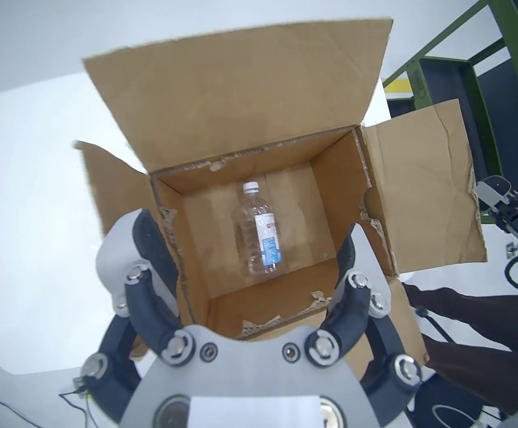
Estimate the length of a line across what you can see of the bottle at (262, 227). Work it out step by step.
True span ≈ 6.3 cm
Endpoints: (241, 231), (275, 225)
Span in pixels = √((275 − 241)² + (231 − 225)²) = 35 px
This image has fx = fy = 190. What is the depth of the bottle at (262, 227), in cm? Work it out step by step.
Distance = focal length × true span ÷ span in pixels = 190 × 6.3 ÷ 35 = 34.2 cm
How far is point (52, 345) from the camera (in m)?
0.347
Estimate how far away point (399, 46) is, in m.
1.232
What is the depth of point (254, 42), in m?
0.169
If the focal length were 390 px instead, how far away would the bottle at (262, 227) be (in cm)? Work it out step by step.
Distance = focal length × true span ÷ span in pixels = 390 × 6.3 ÷ 35 = 70.2 cm
